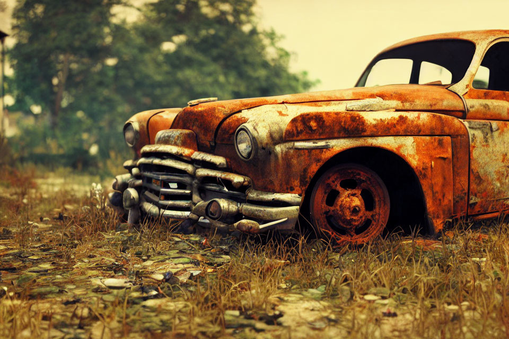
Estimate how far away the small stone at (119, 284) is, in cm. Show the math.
Edges: (102, 282), (132, 284)
True size ~ 17.5 cm
Size in pixels = sqrt((132 - 102)**2 + (284 - 282)**2) = 30 px
Focal length ~ 480 px
Distance = focal length * true size / size in pixels = 480 * 17.5 / 30 = 280.0 cm
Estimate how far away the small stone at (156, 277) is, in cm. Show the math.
Edges: (149, 276), (164, 277)
True size ~ 8.7 cm
Size in pixels = sqrt((164 - 149)**2 + (277 - 276)**2) = 15 px
Distance = focal length * true size / size in pixels = 480 * 8.7 / 15 = 278.4 cm
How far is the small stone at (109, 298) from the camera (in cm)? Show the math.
Edges: (101, 298), (115, 298)
True size ~ 7.5 cm
Size in pixels = 115 - 101 = 14 px
Distance = focal length * true size / size in pixels = 480 * 7.5 / 14 = 257.1 cm
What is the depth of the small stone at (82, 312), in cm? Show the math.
Edges: (74, 312), (89, 312)
True size ~ 7.3 cm
Size in pixels = 89 - 74 = 15 px
Distance = focal length * true size / size in pixels = 480 * 7.3 / 15 = 233.6 cm
